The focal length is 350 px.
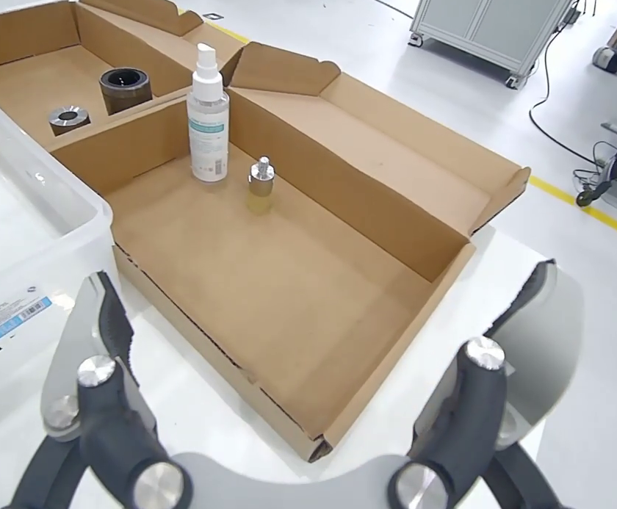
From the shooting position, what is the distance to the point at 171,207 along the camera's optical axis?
359mm

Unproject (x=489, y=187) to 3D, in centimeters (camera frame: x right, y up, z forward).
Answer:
(24.3, 9.1, 47.3)

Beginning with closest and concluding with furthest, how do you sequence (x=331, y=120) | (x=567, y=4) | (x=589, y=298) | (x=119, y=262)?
(x=119, y=262)
(x=331, y=120)
(x=589, y=298)
(x=567, y=4)

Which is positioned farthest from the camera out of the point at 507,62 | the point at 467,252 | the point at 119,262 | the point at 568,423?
the point at 507,62

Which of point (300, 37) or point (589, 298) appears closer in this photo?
point (589, 298)

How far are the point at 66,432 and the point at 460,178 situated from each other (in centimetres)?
50.2

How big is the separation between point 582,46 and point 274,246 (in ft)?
15.642

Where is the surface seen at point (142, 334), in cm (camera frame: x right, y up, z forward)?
(-13.3, -6.3, 27.4)

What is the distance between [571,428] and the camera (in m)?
0.929

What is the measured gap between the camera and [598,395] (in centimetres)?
100.5

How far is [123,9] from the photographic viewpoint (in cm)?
54.5

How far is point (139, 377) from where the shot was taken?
254mm

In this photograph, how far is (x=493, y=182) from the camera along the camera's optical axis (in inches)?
18.65

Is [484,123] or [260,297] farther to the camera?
[484,123]

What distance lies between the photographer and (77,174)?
1.048ft

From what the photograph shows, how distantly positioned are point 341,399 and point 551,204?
1.736m

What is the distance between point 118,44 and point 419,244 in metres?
0.489

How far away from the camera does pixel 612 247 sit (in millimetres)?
1458

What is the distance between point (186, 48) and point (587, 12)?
6.472 meters

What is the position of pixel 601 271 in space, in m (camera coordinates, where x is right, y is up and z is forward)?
(1.156, -0.068, 1.349)

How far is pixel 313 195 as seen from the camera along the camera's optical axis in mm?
398

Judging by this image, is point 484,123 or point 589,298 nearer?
point 589,298

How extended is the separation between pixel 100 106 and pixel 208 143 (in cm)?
21.2
